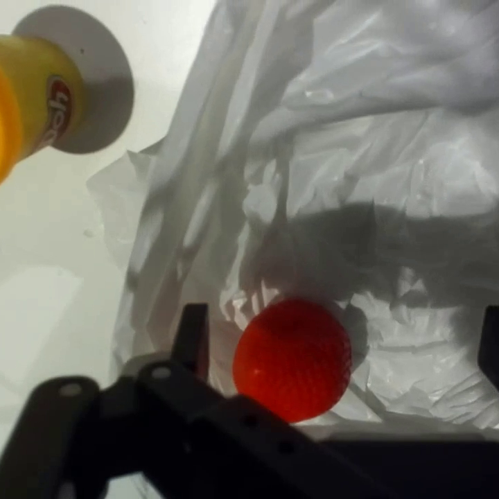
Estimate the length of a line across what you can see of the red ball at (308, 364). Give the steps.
Real size ≈ 4.2 cm
Endpoints: (245, 328), (346, 387)
Size in pixels = sqrt((346 - 245)^2 + (387 - 328)^2) = 117 px
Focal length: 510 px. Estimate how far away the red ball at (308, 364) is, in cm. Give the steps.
Depth = focal length * real size / size in pixels = 510 * 4.2 / 117 = 18.3 cm
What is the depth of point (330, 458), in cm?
8.0
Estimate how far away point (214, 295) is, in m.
0.20
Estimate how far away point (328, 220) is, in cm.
17.9
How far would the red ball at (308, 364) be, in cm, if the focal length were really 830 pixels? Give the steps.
Depth = focal length * real size / size in pixels = 830 * 4.2 / 117 = 29.8 cm
